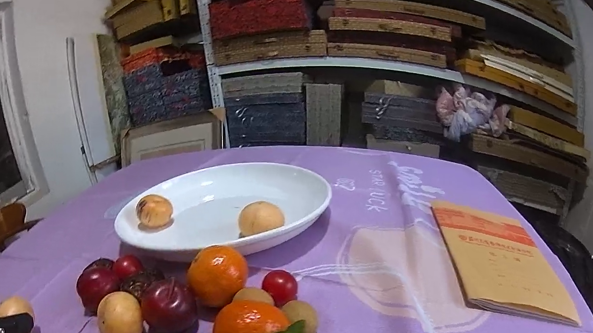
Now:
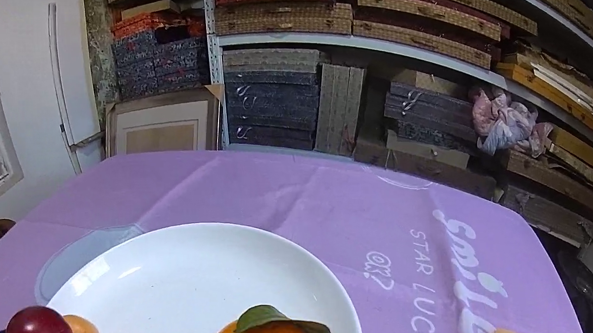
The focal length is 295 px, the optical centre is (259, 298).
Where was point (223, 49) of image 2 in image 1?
[222, 77]
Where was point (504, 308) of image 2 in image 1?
[441, 197]
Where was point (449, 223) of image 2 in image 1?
[401, 167]
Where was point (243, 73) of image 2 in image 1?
[240, 97]
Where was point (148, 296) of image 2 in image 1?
[198, 201]
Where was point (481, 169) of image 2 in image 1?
[455, 158]
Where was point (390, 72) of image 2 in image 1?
[364, 85]
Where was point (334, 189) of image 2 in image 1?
[316, 157]
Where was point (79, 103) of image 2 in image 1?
[97, 128]
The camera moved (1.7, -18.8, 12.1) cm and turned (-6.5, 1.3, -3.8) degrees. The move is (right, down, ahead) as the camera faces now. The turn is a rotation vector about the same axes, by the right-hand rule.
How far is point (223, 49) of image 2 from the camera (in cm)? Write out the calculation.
Match in image 1: (222, 77)
Lens distortion: too large to triangulate
Depth ≈ 89.4 cm
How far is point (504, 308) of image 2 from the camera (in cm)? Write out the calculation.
Match in image 1: (441, 197)
Lens distortion: too large to triangulate
Depth ≈ 23.7 cm
